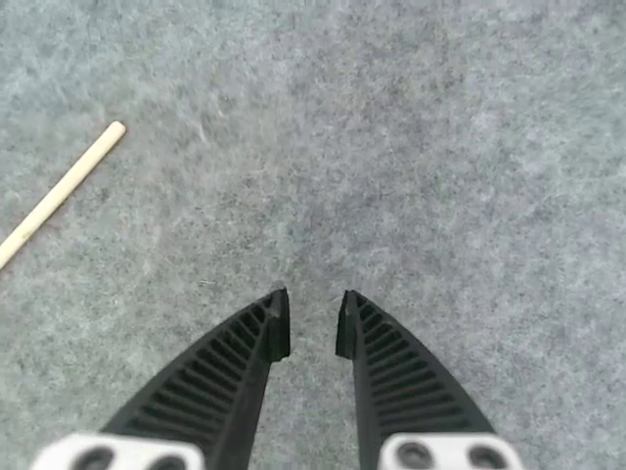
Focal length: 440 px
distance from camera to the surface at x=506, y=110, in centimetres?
16.5 cm
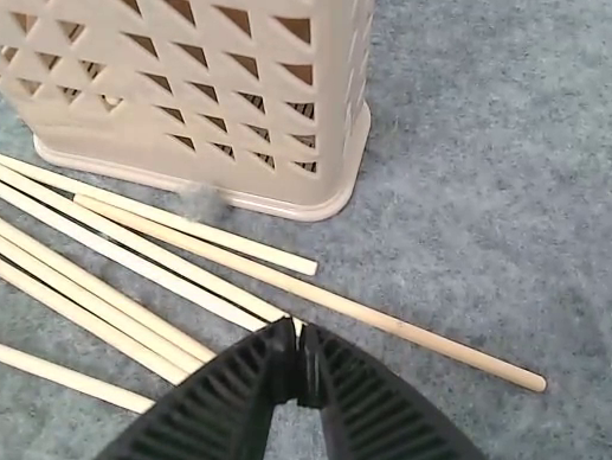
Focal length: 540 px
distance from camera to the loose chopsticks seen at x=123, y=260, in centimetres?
20.6 cm
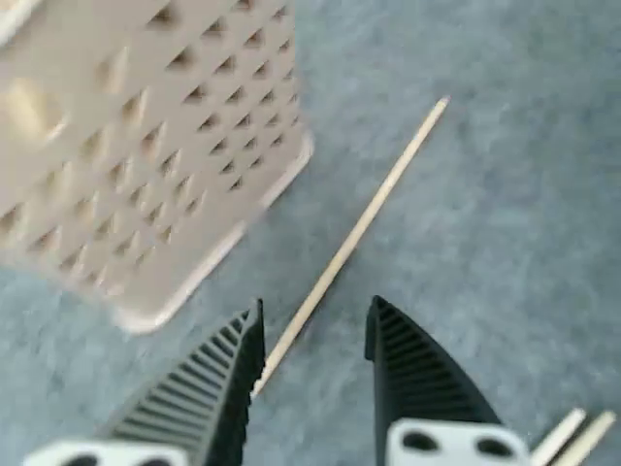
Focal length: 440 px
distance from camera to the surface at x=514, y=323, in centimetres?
18.9 cm
